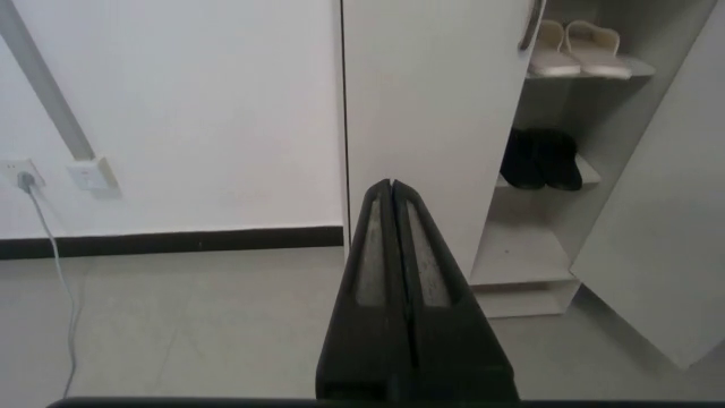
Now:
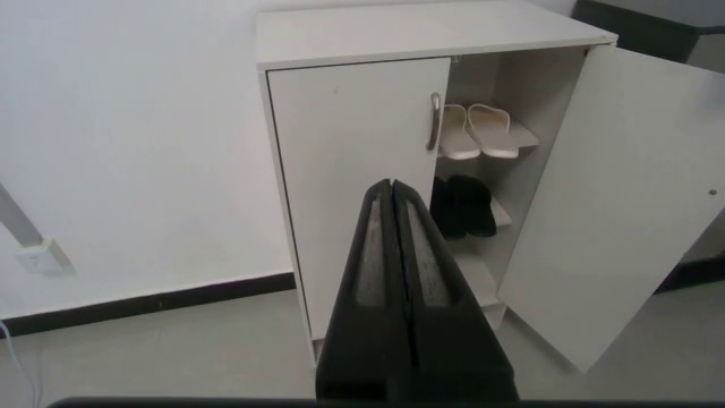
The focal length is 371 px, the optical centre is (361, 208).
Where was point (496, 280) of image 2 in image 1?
[570, 252]
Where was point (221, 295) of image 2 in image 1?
[262, 242]
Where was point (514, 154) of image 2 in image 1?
[627, 74]
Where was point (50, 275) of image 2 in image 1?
[99, 197]
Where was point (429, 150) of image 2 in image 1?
[522, 51]
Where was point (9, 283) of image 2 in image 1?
[62, 201]
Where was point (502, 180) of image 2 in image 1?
[595, 127]
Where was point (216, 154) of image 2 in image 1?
[272, 76]
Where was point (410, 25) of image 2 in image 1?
out of view
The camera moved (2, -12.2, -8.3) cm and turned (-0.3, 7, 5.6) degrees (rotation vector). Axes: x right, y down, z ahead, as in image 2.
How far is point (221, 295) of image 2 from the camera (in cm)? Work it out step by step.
Same point in image 1: (262, 242)
Lens distortion: small
With the camera's turn undone = (262, 242) rotated by (0.3, -7, -5.6) degrees = (216, 254)
Shift in y = 254 - 295 = -41 px
Pixels from centre = 254 - 208 = 46 px
Depth = (focal length · move down - pixels from centre · move ahead) / shift = (371 · (-12.2) - 46 · (-8.3)) / (-41) = (-4526.2 - (-381.8)) / (-41) = -4144.4 / (-41) = 101.1 cm
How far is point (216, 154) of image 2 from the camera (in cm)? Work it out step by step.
Same point in image 1: (272, 76)
Lens distortion: small
With the camera's turn undone = (272, 76) rotated by (0.3, -7, -5.6) degrees = (209, 80)
Shift in y = 80 - 154 = -74 px
Pixels from centre = 80 - 208 = -128 px
Depth = (focal length · move down - pixels from centre · move ahead) / shift = (371 · (-12.2) - (-128) · (-8.3)) / (-74) = (-4526.2 - 1062.4) / (-74) = -5588.6 / (-74) = 75.5 cm
